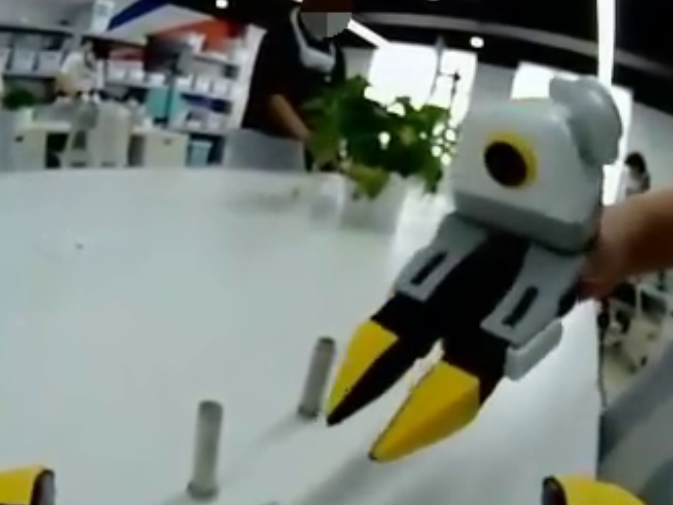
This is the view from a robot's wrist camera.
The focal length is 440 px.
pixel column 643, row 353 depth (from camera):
278.4 cm
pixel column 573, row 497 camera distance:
8.4 cm
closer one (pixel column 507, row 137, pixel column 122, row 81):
pixel column 507, row 137
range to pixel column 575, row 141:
17.3 cm
